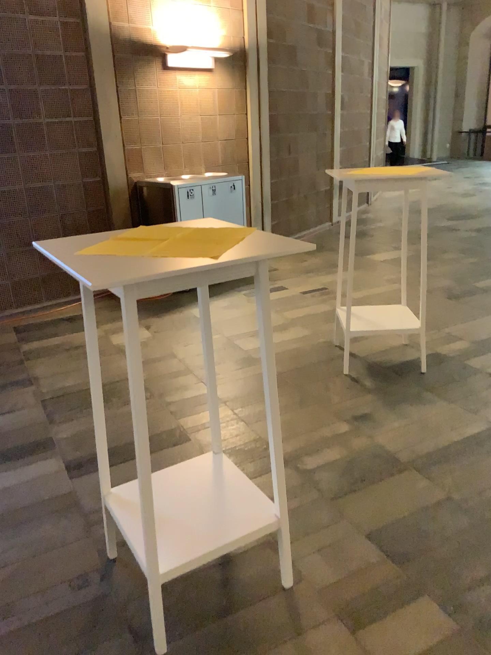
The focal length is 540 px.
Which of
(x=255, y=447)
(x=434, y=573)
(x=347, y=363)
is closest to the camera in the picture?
(x=434, y=573)

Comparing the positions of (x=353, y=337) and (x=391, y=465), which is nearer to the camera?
(x=391, y=465)

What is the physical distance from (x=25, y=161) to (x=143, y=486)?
153 inches

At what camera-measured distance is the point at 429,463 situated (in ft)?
8.11

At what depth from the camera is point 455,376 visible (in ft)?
10.7

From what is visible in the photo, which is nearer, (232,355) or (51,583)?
(51,583)

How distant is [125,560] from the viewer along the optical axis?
199cm

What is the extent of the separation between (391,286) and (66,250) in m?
3.78

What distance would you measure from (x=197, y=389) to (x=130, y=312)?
2.01 meters

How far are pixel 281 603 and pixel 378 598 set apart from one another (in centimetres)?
32

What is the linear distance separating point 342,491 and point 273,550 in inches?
17.5

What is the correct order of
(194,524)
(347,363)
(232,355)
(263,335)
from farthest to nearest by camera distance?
(232,355) > (347,363) > (194,524) > (263,335)

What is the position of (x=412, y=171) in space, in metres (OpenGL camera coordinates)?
(0.91, 0.85, -2.99)

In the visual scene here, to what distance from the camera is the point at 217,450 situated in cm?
208

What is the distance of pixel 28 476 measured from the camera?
99.6 inches

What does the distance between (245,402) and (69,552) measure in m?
1.34

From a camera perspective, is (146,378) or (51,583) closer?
(51,583)

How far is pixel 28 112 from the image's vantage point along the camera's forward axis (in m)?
4.48

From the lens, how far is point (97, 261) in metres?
1.32

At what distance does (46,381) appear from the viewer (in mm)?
3492

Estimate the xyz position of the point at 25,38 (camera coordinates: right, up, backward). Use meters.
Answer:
(-1.78, 2.31, -4.38)

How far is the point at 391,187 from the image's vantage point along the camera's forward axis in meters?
3.00

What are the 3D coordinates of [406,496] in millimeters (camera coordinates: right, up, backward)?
(668, -712, -2270)
